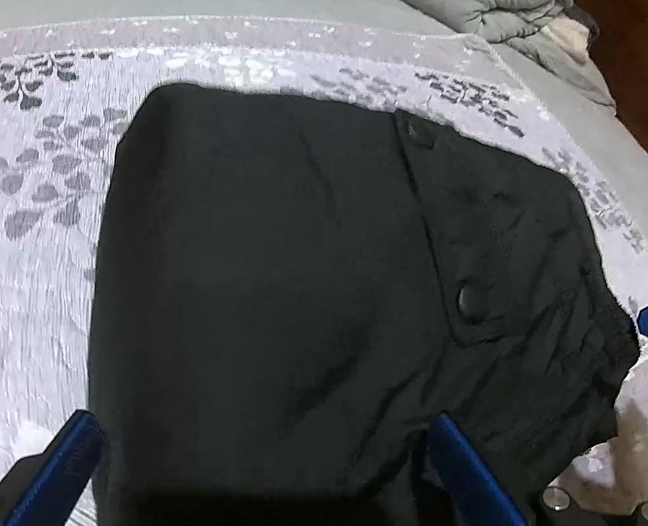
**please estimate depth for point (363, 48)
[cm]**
The camera is 56 cm from point (363, 48).

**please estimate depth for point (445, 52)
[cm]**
The camera is 66 cm from point (445, 52).

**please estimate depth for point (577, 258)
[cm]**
The camera is 22 cm from point (577, 258).

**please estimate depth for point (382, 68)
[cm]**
The camera is 53 cm from point (382, 68).

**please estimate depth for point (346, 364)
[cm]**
The camera is 13 cm from point (346, 364).

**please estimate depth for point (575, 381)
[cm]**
The camera is 18 cm from point (575, 381).

